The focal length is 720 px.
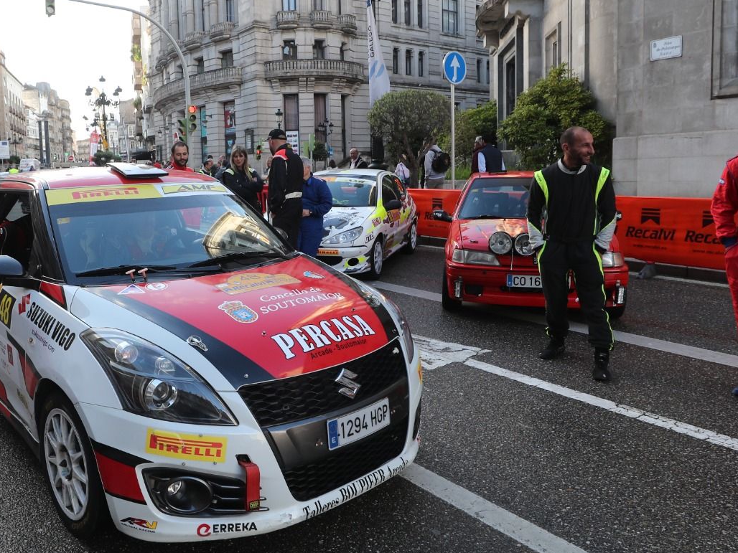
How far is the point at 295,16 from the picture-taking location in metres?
53.1

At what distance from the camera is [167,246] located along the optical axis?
3.83m

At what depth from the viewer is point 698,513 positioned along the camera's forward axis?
3.30 meters

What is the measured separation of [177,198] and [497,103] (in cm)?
2127

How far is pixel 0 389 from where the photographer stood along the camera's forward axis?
372cm

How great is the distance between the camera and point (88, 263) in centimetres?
353

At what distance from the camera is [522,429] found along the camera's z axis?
14.1 ft

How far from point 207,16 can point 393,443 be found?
60016 millimetres

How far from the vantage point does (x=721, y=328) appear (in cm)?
691

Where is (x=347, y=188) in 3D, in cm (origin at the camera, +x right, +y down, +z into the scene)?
(-34, -135, 1103)

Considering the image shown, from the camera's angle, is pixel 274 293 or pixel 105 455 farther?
pixel 274 293

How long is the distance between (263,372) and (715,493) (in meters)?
2.28

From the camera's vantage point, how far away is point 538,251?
21.6 ft

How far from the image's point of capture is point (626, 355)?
5.98 metres

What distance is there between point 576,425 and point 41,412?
298 centimetres

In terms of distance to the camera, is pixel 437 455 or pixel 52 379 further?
pixel 437 455

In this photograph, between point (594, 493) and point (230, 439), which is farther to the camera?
point (594, 493)

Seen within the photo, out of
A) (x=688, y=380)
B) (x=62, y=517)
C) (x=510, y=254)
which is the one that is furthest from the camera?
(x=510, y=254)

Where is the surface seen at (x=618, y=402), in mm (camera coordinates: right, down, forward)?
(1625, 826, 4803)

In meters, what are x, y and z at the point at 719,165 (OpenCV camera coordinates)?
(6.30, -2.01, 13.35)

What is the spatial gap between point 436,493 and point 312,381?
1.05 meters

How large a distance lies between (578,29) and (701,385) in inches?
522

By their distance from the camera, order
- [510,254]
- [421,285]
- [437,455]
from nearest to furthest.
[437,455] → [510,254] → [421,285]
